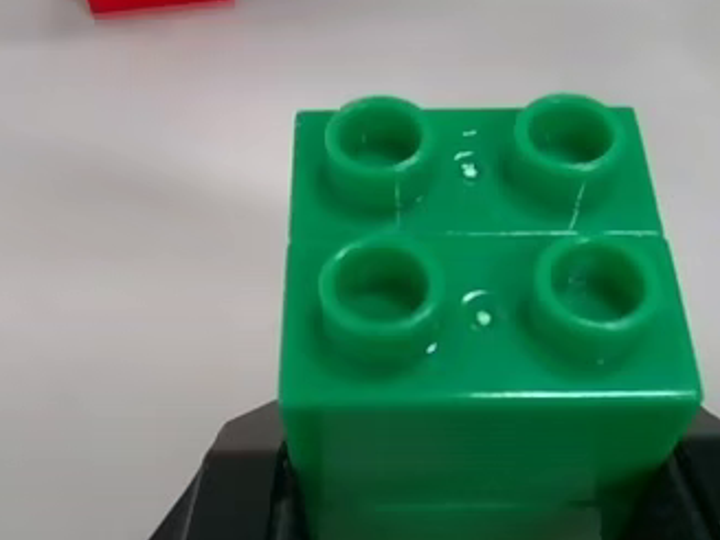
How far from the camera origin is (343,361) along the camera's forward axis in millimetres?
69

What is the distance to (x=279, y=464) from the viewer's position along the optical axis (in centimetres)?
7.7

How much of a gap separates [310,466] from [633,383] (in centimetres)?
2.7

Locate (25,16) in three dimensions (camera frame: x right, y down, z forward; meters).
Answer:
(-0.067, -0.051, 0.183)

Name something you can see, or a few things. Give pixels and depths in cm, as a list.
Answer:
- green cube (488,339): 6.9 cm

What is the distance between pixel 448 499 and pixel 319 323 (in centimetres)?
2.0

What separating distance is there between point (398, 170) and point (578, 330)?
2.1cm

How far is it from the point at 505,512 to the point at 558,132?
1.40 inches

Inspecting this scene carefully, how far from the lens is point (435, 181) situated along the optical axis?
3.17 inches

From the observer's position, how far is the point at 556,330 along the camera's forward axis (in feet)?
0.219

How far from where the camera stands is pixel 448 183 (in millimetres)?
80

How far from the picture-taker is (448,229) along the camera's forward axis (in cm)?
7.7

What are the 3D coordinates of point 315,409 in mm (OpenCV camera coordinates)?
(-3, 11, 67)

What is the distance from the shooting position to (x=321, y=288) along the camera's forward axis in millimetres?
68

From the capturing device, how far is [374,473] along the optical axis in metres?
0.074
